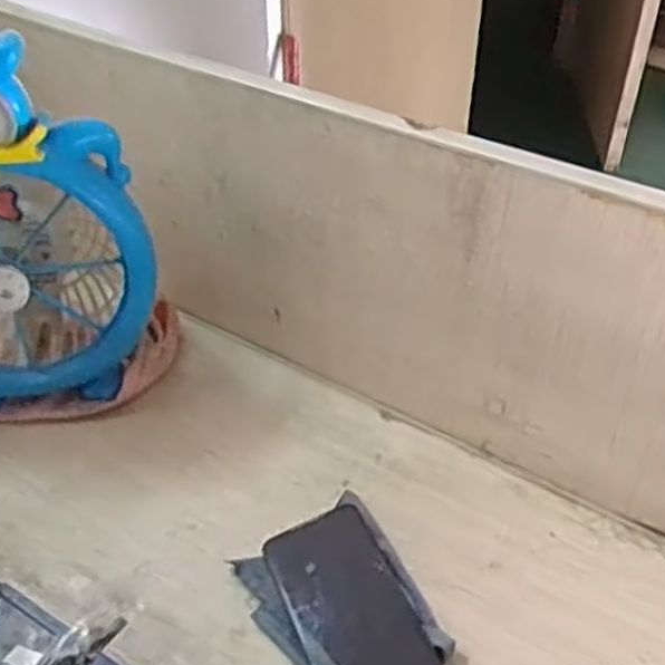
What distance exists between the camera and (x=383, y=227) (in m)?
0.671

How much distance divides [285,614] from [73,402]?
0.292 m

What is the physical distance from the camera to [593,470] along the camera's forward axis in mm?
668

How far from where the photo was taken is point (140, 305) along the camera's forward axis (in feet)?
2.490

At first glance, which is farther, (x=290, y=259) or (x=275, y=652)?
(x=290, y=259)

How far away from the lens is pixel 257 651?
0.599m

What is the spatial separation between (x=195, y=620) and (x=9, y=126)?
37.5 centimetres

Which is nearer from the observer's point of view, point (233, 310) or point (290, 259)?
point (290, 259)

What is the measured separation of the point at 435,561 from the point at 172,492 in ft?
0.721

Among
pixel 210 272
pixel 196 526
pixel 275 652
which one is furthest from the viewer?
pixel 210 272

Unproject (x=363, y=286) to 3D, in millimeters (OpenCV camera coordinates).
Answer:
(26, -39, 724)

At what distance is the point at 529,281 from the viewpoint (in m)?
0.610

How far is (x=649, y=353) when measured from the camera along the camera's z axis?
1.913ft

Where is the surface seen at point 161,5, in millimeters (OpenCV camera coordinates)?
(-219, -420, 1127)

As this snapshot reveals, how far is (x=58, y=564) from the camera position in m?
0.638

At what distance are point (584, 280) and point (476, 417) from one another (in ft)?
0.607

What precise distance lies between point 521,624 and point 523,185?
1.009 feet

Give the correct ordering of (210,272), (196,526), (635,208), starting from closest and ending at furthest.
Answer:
1. (635,208)
2. (196,526)
3. (210,272)

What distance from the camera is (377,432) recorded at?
754mm

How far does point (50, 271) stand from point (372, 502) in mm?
355

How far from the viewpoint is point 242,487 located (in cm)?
70.8

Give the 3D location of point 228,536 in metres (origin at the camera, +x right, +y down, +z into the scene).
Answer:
(-0.080, 0.158, 0.677)
